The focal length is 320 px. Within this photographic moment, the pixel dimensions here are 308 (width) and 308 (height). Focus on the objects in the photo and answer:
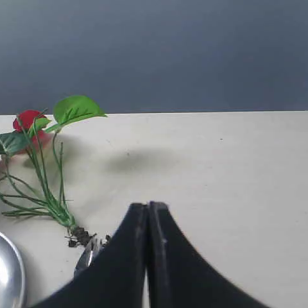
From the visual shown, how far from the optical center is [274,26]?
2.693 ft

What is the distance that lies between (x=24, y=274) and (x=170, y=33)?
2.322 ft

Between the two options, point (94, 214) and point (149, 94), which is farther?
point (149, 94)

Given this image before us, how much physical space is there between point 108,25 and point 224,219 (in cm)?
65.5

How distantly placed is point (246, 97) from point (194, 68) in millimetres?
179

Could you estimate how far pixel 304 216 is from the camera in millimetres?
403

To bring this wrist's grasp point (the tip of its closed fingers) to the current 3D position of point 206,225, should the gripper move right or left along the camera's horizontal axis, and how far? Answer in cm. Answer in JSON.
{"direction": "right", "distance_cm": 6.6}

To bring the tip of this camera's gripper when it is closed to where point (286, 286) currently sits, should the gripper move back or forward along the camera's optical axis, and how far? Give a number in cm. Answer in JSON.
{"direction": "forward", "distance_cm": 19.9}

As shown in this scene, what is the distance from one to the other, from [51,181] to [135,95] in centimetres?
52.7

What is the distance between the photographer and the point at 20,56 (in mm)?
906

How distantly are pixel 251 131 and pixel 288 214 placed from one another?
0.744 feet

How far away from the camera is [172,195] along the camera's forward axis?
0.448 metres

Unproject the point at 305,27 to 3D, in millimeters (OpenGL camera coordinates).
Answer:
(392, 329, -820)

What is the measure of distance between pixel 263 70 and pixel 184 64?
0.221 m

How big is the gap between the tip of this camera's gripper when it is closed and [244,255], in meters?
0.267

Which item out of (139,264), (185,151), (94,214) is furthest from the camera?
(185,151)

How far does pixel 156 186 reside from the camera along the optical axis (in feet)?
1.524

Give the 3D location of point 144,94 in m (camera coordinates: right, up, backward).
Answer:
(-0.030, 0.180, -0.952)

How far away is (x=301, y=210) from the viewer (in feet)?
1.352

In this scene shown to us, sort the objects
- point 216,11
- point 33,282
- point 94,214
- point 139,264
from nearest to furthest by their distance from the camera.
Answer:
point 139,264 → point 33,282 → point 94,214 → point 216,11

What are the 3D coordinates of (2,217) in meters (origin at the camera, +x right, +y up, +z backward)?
(-0.199, -0.083, -0.422)

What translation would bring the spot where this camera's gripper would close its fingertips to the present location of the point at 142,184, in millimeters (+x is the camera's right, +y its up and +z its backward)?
(-15, -18, -350)

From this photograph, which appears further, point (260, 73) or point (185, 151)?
point (260, 73)

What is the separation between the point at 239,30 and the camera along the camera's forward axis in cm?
83.2

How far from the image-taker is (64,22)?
849 millimetres

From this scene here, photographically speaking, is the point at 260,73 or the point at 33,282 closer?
the point at 33,282

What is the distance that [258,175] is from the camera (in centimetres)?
48.1
